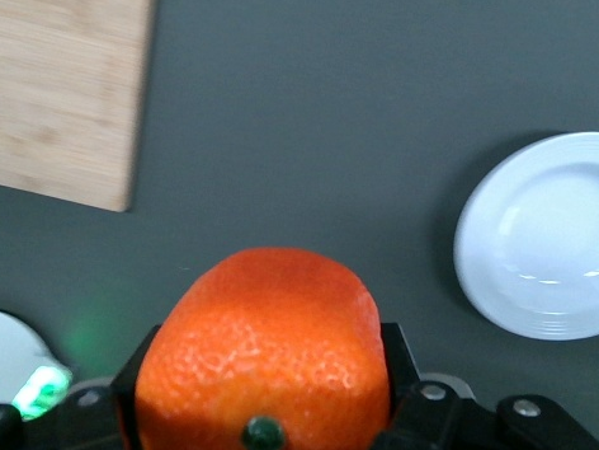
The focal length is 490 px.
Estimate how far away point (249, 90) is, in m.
0.469
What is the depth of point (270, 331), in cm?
11.5
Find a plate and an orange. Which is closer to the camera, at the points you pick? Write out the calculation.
Plate: at (576, 233), depth ≈ 49.1 cm
Orange: at (263, 384), depth ≈ 11.0 cm
Depths: 11.0 < 49.1
Closer: orange
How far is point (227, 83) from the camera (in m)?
0.467
